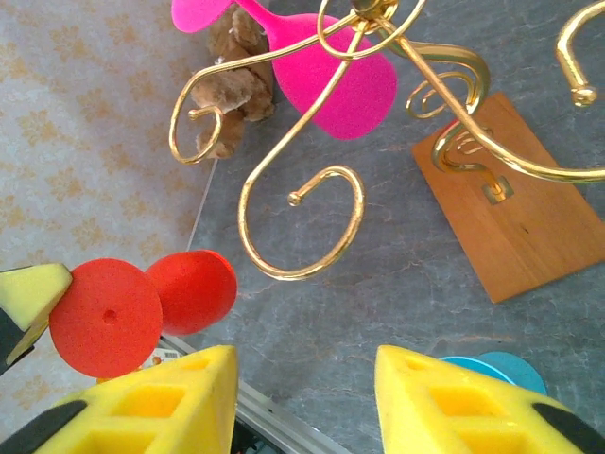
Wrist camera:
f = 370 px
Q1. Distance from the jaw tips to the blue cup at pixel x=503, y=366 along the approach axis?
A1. approximately 0.201m

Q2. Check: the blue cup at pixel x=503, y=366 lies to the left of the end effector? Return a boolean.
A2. false

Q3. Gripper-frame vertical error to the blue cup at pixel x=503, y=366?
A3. down 0.218m

